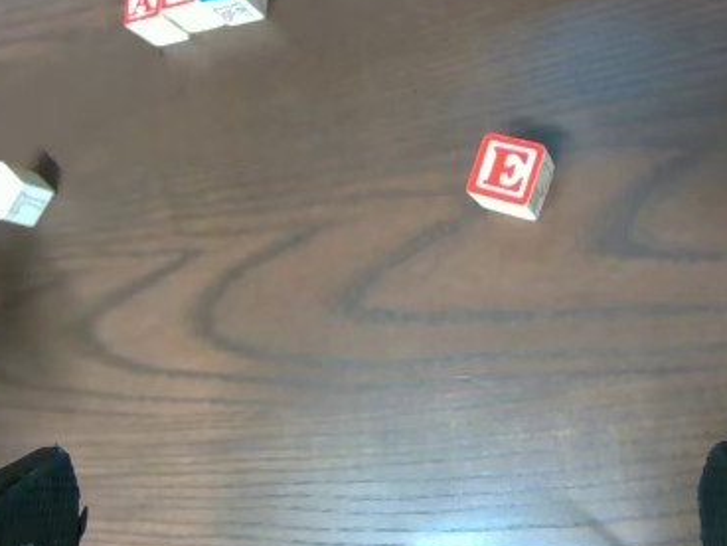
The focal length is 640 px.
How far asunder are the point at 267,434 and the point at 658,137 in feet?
0.830

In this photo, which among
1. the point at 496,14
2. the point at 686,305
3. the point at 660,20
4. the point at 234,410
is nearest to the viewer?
the point at 686,305

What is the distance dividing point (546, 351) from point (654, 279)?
59mm

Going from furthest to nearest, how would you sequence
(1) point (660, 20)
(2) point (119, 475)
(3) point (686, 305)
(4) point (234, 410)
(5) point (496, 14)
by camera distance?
(2) point (119, 475), (4) point (234, 410), (5) point (496, 14), (1) point (660, 20), (3) point (686, 305)

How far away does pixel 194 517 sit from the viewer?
0.371 meters

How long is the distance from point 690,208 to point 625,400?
0.300 feet

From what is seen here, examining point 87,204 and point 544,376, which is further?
point 87,204

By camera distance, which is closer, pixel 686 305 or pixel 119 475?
pixel 686 305

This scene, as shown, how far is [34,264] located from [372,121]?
26.8 cm

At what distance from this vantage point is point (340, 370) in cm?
34.5

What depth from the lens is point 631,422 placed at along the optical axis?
0.927 feet

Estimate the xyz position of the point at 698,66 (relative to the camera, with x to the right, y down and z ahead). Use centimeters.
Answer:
(15.6, -9.6, 29.1)

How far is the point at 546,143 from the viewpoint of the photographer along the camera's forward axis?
1.038 ft

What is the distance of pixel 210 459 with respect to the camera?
14.64 inches

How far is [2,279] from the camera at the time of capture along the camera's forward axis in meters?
0.468

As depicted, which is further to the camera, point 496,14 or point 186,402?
point 186,402

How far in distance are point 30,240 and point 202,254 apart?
15.4 centimetres

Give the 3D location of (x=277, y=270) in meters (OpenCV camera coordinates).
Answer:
(-0.049, -0.002, 0.372)

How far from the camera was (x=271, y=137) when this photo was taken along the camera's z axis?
1.269 ft

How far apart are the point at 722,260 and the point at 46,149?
1.448 feet

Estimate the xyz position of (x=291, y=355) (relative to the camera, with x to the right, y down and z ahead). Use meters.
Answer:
(-0.040, 0.046, 0.360)

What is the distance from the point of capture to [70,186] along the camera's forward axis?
45.3 cm

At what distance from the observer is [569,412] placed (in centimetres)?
29.4
